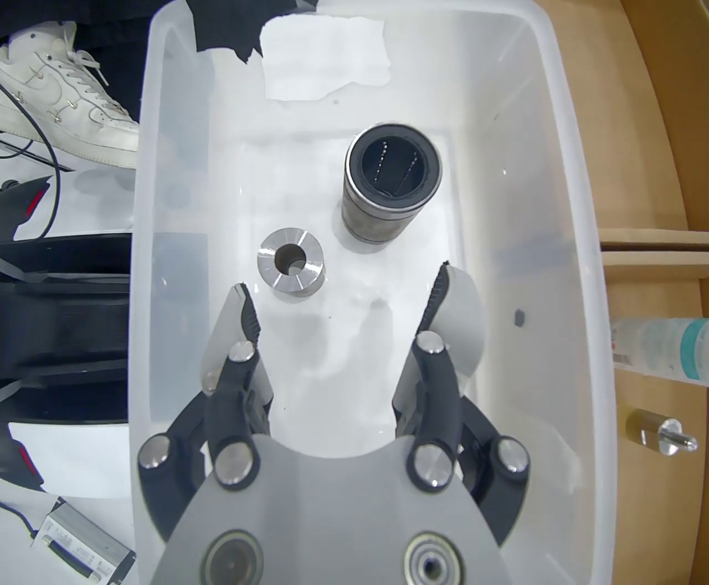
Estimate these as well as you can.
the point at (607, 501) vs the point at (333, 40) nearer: The point at (607, 501)
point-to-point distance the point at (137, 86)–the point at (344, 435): 0.537 meters
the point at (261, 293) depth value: 0.198 meters
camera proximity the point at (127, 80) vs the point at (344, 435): The point at (344, 435)
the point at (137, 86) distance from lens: 0.370 meters
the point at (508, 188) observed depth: 0.152 meters
